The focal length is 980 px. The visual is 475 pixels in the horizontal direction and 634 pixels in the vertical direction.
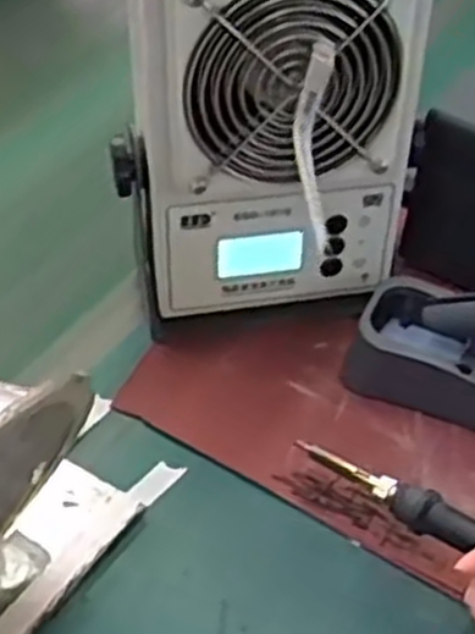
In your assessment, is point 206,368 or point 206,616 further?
point 206,368

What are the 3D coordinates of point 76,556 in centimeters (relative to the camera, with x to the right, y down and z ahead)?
(-8.4, 12.4, 50.5)

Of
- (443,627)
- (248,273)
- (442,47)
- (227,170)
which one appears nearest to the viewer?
(443,627)

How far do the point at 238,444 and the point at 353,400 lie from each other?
80 mm

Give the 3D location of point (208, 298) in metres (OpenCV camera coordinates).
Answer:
(-0.018, -0.011, 0.615)

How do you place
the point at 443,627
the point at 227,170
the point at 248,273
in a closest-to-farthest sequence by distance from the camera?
the point at 443,627 → the point at 227,170 → the point at 248,273

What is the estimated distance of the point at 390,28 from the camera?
0.505 metres

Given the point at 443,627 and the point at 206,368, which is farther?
the point at 206,368

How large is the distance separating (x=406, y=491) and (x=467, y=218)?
20.5 centimetres

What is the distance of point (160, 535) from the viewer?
0.518m

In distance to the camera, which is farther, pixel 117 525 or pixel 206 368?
pixel 206 368

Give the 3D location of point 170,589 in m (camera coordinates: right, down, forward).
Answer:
(-0.035, 0.140, 0.497)

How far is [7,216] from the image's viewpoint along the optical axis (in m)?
0.745

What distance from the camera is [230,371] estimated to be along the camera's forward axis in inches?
24.18

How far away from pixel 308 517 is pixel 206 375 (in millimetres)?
121

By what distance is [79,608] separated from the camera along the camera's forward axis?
0.487m

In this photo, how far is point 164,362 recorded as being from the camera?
61.5cm

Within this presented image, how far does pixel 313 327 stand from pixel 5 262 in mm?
246

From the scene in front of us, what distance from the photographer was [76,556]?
505 millimetres

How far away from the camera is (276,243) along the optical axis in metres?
0.598

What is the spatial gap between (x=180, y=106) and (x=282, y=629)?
0.899 feet

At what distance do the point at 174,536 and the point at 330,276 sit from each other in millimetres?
199

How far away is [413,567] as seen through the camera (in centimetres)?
51.3
